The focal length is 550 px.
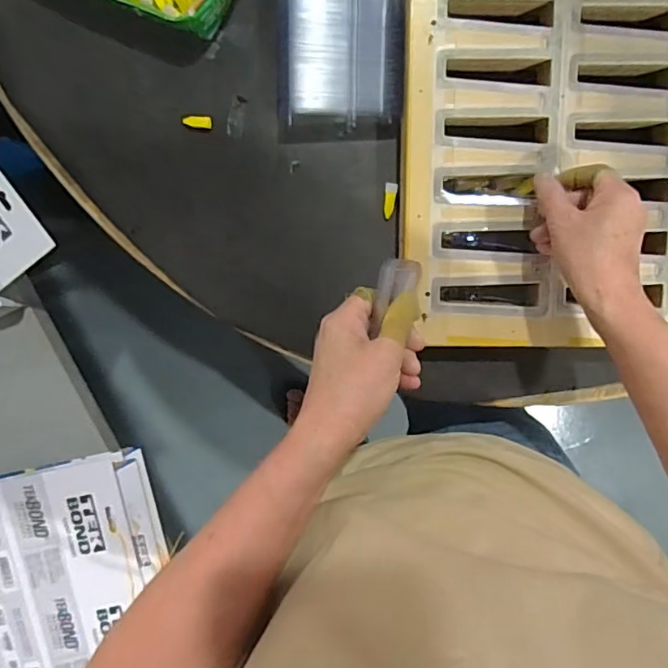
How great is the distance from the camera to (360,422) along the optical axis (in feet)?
1.213

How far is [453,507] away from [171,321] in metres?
1.092

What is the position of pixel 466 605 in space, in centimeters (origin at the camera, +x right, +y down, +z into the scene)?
(6.1, 12.4, 25.3)

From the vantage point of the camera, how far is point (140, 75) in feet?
1.597

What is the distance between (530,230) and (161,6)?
1.236 feet

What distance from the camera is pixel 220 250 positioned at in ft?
1.705

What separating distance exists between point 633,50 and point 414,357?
340mm

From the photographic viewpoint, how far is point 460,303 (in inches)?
19.41

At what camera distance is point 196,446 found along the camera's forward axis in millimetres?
1380

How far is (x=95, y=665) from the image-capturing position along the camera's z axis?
342 millimetres

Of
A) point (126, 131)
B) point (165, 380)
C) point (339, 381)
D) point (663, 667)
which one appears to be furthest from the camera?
point (165, 380)

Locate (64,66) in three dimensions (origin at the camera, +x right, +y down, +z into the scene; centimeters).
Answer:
(-23.9, -23.8, 48.9)

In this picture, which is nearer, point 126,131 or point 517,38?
point 517,38

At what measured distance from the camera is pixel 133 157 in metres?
0.502

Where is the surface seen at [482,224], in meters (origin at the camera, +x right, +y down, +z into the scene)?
(0.134, -0.099, 0.481)

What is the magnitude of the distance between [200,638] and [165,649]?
0.020 m

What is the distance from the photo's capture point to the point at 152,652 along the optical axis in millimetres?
332

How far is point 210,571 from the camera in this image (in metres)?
0.350

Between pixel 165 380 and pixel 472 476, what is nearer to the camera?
pixel 472 476

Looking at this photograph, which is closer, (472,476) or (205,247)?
(472,476)

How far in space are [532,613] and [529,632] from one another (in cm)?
1.2

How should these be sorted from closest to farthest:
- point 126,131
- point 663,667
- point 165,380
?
point 663,667, point 126,131, point 165,380

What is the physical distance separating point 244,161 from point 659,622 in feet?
1.474
